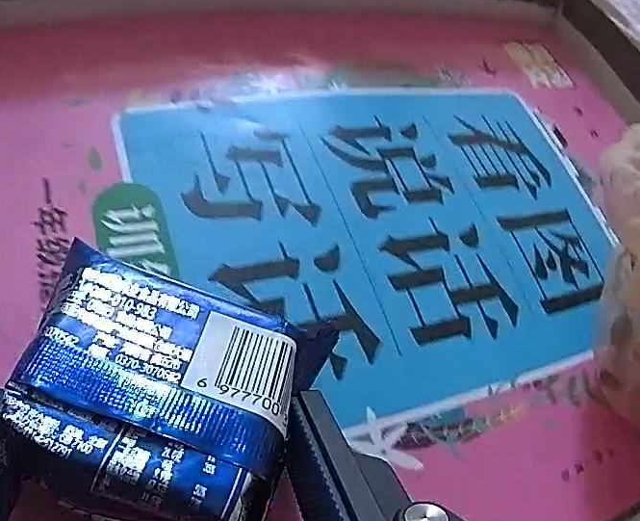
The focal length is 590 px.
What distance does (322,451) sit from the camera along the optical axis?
0.099 metres

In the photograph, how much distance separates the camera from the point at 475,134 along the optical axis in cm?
21.8

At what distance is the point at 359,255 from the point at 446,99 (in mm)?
91

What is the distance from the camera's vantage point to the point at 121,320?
0.109 meters

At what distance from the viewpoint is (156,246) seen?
0.505ft

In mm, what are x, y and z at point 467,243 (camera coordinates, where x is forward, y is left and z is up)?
(184, -47, 5)

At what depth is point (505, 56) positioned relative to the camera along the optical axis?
0.845ft

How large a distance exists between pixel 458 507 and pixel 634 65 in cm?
22.8

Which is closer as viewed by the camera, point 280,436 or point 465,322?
point 280,436

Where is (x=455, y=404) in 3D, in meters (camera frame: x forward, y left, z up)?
(0.151, -0.037, -0.037)

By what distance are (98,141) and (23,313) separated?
6.2cm

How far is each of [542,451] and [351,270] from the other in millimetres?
75

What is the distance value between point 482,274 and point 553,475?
0.063m

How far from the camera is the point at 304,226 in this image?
17.0cm

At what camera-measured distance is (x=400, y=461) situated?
0.455 ft

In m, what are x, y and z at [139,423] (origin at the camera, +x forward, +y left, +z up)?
(0.094, 0.029, -0.028)

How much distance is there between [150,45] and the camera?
196mm

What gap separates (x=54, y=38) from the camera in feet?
0.608

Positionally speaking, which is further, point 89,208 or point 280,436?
point 89,208

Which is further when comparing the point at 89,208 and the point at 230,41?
the point at 230,41

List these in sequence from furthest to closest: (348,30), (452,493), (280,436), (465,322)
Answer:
(348,30)
(465,322)
(452,493)
(280,436)

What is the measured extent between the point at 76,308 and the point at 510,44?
0.784 ft

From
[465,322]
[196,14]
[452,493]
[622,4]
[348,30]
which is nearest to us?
[452,493]
